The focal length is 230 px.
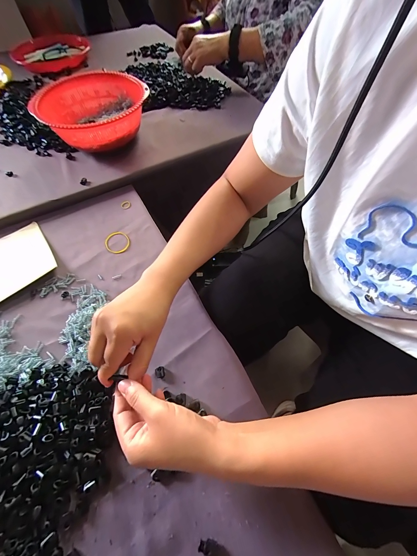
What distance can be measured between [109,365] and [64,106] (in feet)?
2.146

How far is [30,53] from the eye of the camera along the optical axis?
703 mm

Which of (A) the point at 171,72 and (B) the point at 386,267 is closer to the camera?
(B) the point at 386,267

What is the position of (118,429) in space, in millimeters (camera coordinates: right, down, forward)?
(-90, 151, 233)

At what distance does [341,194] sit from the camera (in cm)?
26.1

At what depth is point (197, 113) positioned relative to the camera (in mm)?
630

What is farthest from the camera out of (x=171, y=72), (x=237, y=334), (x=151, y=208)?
(x=171, y=72)

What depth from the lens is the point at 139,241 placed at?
0.446m

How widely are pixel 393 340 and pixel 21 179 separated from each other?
29.61 inches

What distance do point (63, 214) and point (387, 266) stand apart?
1.807ft

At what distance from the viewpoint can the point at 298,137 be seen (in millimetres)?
257

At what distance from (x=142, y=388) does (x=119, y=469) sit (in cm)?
12.8

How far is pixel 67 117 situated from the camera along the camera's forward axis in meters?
0.597

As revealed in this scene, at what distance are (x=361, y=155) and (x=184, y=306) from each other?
297 mm

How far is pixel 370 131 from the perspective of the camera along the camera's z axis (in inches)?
8.11

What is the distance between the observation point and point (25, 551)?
239mm

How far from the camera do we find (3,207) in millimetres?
470

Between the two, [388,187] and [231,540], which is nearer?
[388,187]

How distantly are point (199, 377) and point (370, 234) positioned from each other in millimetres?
273

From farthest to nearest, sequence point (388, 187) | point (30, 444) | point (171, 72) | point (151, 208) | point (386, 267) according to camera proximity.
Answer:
1. point (171, 72)
2. point (151, 208)
3. point (30, 444)
4. point (386, 267)
5. point (388, 187)

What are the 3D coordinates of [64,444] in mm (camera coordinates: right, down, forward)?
(-171, 198, 277)

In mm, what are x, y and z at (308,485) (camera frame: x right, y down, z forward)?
(88, 183, 206)
